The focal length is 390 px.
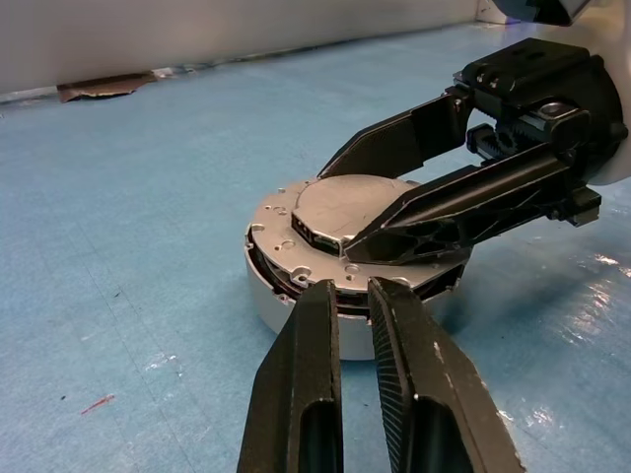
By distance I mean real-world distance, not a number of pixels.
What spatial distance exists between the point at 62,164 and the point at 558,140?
1.050ft

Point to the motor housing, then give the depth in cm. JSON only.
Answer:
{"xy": [272, 304], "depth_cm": 14.8}

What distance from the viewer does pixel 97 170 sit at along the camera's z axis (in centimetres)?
28.3

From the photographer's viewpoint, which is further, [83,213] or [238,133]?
[238,133]

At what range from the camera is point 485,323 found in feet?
0.588

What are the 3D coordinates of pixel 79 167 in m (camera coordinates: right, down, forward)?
(-0.178, -0.054, 0.288)

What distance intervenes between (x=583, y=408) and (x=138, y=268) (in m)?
0.212

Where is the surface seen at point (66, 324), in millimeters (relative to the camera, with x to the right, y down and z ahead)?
(-114, 39, 174)

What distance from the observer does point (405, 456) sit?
2.49 inches

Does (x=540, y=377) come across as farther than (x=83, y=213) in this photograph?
No

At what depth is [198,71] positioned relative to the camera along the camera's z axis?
484 millimetres

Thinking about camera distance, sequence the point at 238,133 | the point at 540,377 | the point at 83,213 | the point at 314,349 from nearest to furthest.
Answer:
the point at 314,349 < the point at 540,377 < the point at 83,213 < the point at 238,133

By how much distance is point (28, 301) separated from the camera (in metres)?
0.185

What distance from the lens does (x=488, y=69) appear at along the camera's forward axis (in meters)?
0.150

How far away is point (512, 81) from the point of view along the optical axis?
135 millimetres

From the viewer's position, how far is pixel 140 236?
22.6cm

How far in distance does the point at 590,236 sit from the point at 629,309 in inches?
2.34

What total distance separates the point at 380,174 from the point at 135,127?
26.5cm
